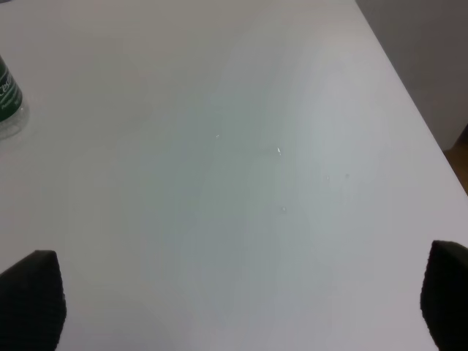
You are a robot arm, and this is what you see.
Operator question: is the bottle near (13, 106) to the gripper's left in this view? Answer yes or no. yes
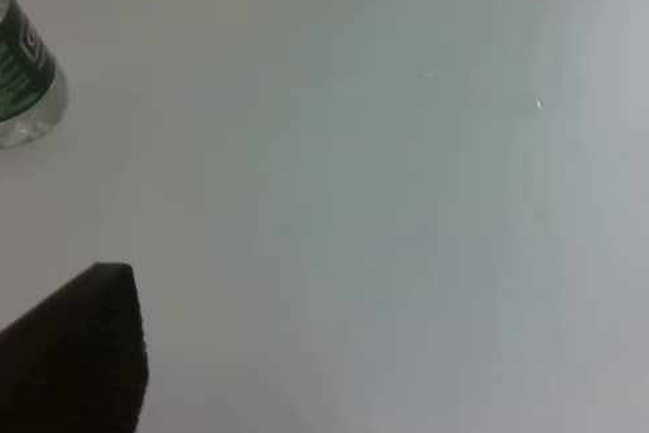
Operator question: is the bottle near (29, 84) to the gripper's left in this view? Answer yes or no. yes
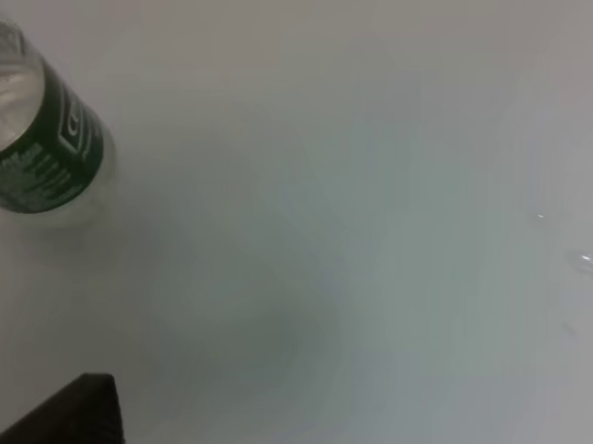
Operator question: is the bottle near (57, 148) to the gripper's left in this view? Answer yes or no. yes
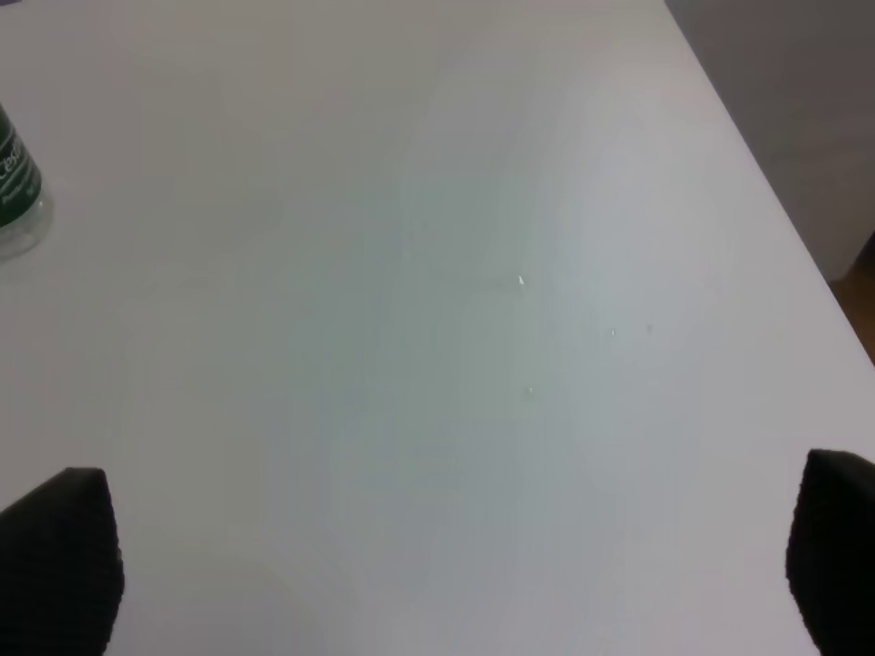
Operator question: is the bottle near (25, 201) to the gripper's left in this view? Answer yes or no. yes
